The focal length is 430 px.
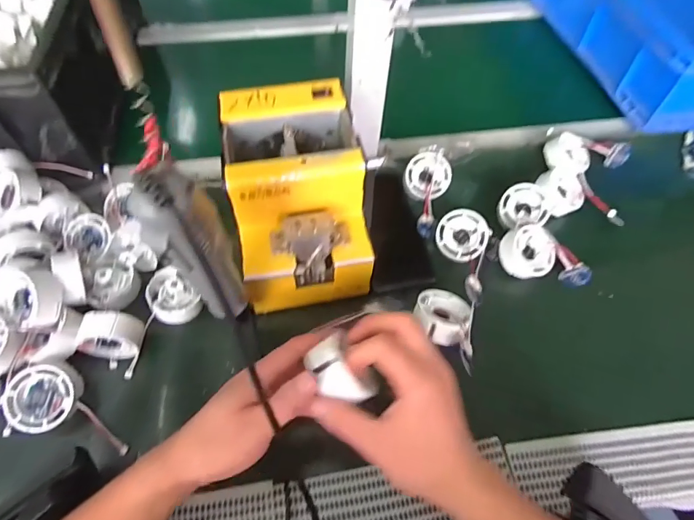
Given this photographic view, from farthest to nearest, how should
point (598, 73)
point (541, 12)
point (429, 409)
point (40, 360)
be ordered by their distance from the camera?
point (541, 12), point (598, 73), point (40, 360), point (429, 409)

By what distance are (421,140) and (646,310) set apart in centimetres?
33.3

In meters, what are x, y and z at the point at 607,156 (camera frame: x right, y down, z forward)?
(0.337, -0.135, 0.556)

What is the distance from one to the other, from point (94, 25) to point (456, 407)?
0.637 meters

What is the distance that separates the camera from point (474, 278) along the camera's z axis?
0.446 metres

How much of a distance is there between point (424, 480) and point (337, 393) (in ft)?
0.259

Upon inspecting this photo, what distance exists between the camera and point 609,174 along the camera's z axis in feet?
1.842

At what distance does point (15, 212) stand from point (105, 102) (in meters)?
0.202

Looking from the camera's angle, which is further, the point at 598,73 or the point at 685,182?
the point at 598,73

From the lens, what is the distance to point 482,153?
56.1cm

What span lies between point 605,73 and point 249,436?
28.17 inches

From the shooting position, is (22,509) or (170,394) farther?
(170,394)

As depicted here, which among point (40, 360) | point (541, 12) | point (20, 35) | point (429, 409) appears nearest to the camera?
point (429, 409)

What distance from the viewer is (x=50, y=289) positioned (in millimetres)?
398

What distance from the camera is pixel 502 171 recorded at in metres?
0.557

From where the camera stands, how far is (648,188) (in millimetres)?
554

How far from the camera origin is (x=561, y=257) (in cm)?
47.3

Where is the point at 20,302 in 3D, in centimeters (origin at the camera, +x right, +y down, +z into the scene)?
(-30.5, 3.9, 40.1)

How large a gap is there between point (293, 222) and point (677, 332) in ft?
1.358

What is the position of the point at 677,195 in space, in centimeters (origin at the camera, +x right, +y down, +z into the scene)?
(42.1, -8.4, 55.2)

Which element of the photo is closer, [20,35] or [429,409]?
[429,409]

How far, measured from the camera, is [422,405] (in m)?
0.298

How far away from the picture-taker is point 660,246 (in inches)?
20.10
